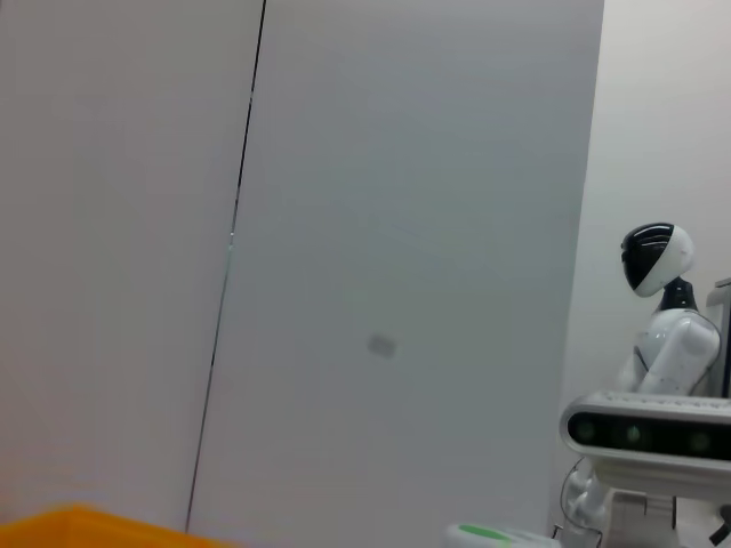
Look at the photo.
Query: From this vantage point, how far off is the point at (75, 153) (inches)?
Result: 21.2 in
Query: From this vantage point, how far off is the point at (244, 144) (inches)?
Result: 32.9 in
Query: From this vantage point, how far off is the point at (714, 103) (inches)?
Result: 95.0 in
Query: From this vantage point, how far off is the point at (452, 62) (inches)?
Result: 31.8 in
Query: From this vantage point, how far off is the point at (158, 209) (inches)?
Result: 26.2 in
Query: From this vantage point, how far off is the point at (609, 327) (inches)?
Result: 91.5 in
